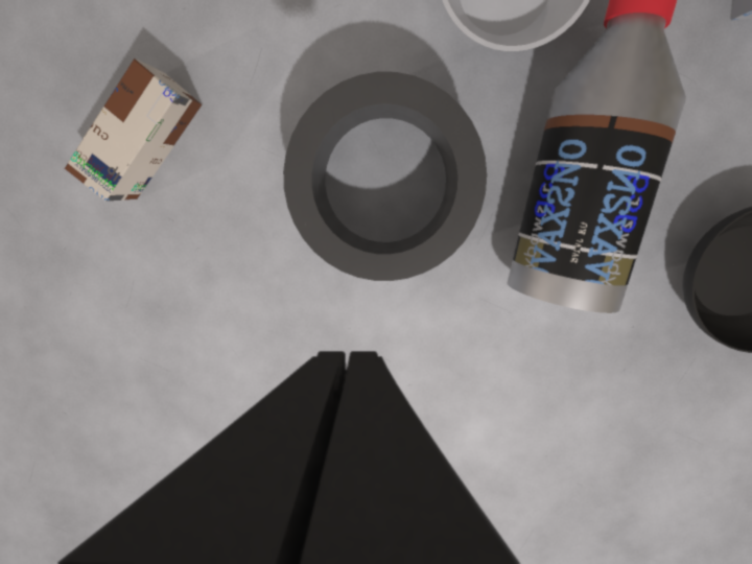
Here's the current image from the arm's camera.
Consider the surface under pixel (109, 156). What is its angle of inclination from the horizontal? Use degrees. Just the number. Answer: 0
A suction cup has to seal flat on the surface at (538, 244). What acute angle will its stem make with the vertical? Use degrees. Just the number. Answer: 58
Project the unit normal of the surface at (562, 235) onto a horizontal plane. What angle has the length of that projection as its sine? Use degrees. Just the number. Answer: 37
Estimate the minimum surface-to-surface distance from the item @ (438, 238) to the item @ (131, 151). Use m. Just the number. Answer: 0.069
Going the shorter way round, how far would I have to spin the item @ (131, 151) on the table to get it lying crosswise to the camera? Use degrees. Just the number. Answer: 50
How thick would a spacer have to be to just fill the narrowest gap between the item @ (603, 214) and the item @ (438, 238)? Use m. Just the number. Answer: 0.029
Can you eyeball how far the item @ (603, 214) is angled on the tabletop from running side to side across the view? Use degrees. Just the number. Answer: 81
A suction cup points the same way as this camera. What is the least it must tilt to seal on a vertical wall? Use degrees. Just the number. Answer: 77
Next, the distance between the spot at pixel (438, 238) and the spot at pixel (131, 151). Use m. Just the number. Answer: 0.177
